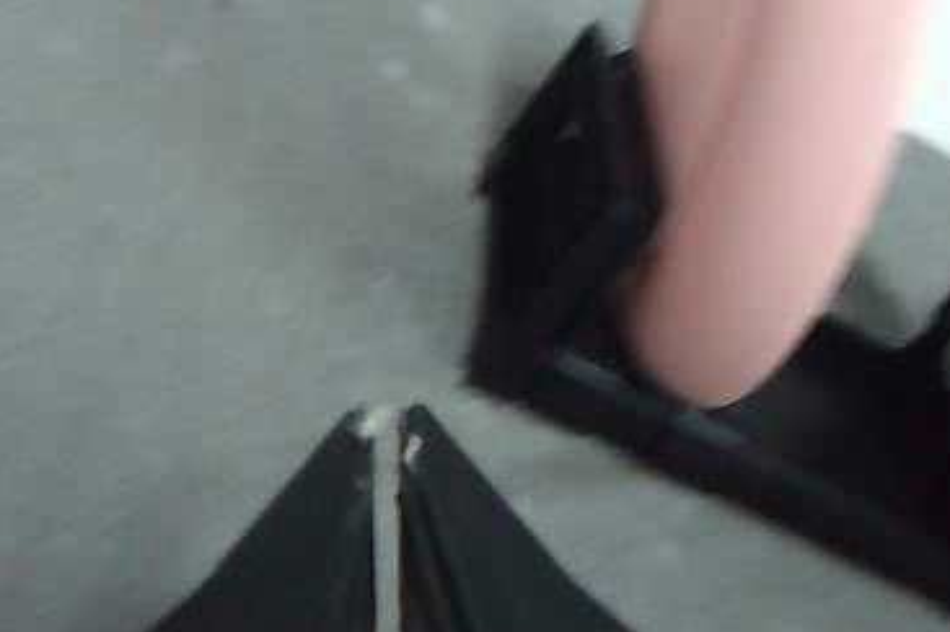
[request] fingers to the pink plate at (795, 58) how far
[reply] Approx. 19.4 centimetres
